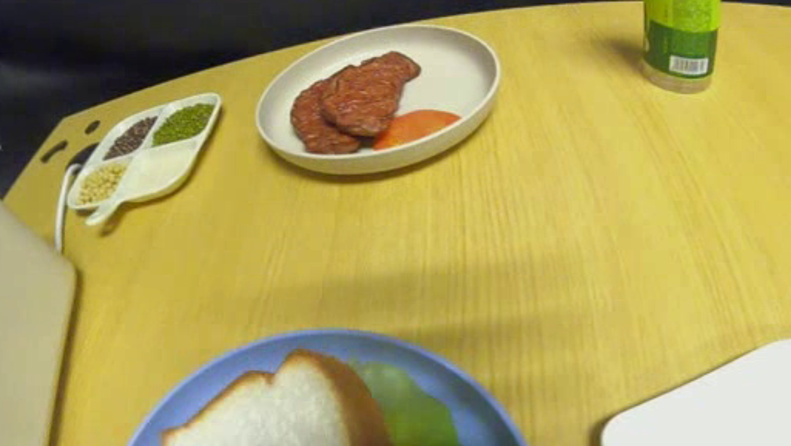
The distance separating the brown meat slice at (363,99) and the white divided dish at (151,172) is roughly 8.2 inches.
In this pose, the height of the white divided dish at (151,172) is 0.9 inches.
